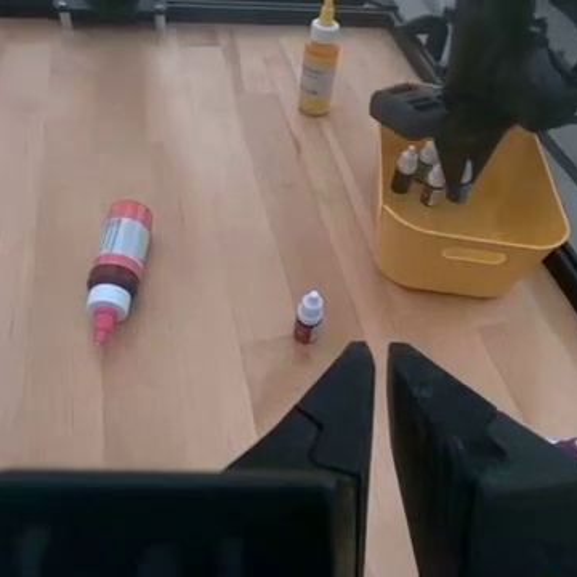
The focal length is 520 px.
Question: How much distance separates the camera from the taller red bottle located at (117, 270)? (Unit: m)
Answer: 0.365 metres.

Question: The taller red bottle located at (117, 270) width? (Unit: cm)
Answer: 3.2 centimetres.

